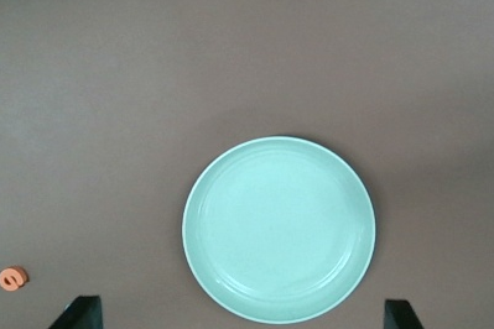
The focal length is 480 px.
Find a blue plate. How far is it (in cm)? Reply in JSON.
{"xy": [280, 217], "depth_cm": 51.1}
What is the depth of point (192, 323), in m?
0.531
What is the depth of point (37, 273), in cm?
52.7
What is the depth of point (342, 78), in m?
0.499
